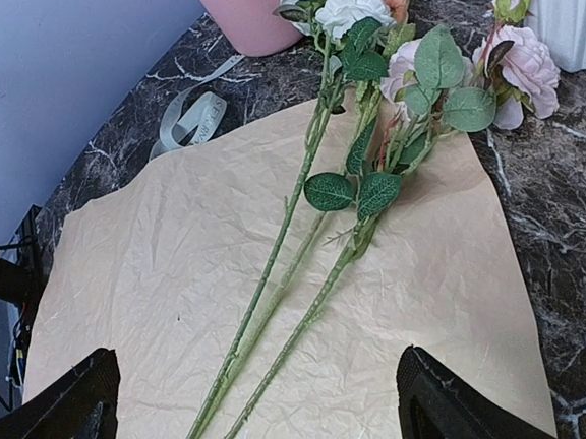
Q1. If the paper wrap at (159, 261) slid sideways at a constant speed, which way, left or right, would get it out of the photo sooner?
A1. left

Q2. Would shoving the paper wrap at (159, 261) leftward bring it closer to the middle of the picture?
A2. no

